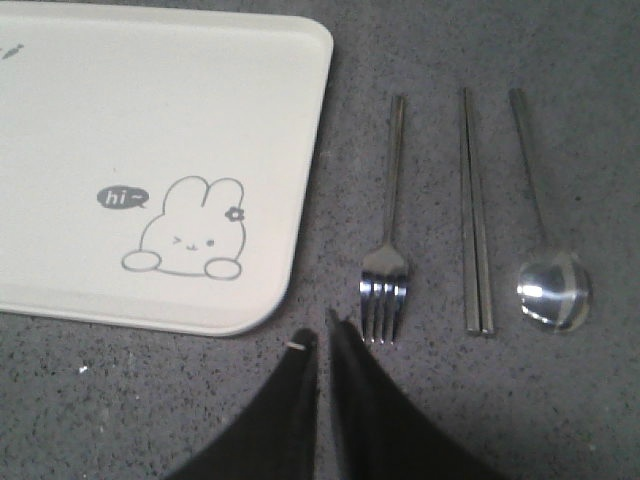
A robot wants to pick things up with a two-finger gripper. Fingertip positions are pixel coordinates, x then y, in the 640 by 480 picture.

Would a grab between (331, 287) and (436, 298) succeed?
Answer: Yes

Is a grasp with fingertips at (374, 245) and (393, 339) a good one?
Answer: No

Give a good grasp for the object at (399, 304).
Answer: [[338, 284], [426, 302]]

